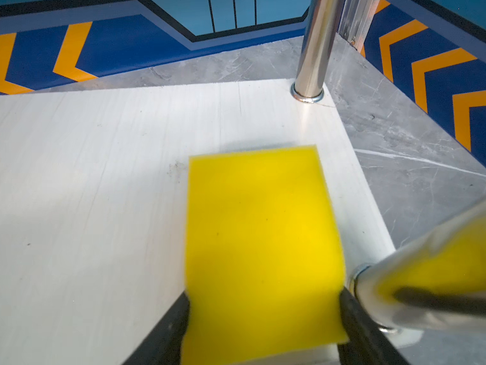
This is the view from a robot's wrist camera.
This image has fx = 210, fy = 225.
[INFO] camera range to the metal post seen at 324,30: 149 millimetres
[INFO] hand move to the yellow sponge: Left 1 millimetre, then up 17 millimetres, then forward 5 millimetres
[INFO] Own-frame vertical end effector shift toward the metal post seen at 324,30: Up
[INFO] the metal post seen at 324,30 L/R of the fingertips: Right
